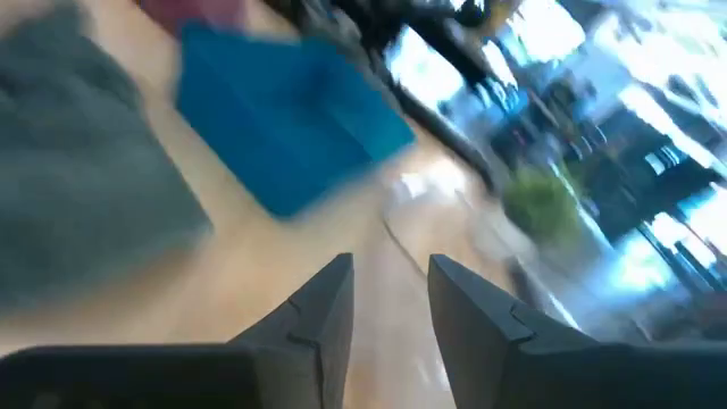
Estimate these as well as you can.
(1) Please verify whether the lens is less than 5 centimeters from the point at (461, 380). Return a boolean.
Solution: False
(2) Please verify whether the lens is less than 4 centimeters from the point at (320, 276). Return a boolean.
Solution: False
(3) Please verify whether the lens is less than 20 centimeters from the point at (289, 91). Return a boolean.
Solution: False
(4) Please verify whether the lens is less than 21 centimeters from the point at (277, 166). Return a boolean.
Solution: False
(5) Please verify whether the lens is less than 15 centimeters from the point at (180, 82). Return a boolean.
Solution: False
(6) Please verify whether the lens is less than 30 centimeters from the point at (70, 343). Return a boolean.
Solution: True
